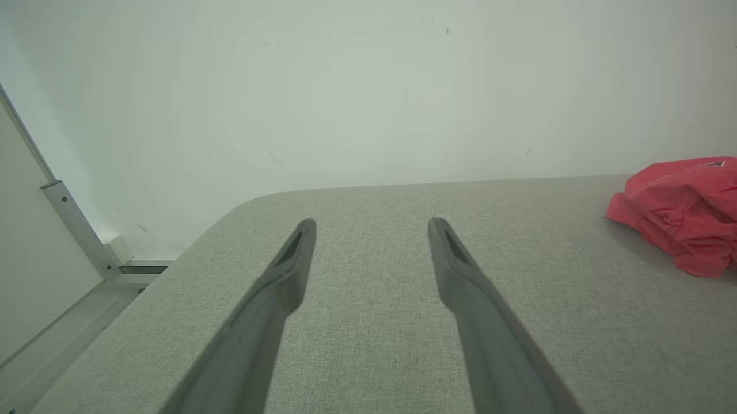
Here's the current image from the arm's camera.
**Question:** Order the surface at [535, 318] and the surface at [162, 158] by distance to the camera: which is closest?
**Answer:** the surface at [535, 318]

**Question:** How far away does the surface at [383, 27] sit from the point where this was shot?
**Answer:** roughly 20.9 inches

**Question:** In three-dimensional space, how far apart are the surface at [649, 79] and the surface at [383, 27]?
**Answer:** roughly 21.2 inches

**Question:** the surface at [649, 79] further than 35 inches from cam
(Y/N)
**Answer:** N

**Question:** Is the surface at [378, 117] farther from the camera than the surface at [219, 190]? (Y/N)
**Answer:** N

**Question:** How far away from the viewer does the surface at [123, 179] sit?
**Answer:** roughly 28.9 inches

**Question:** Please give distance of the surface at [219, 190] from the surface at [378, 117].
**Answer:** roughly 17.8 inches

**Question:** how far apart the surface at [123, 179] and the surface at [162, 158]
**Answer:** roughly 6.0 inches

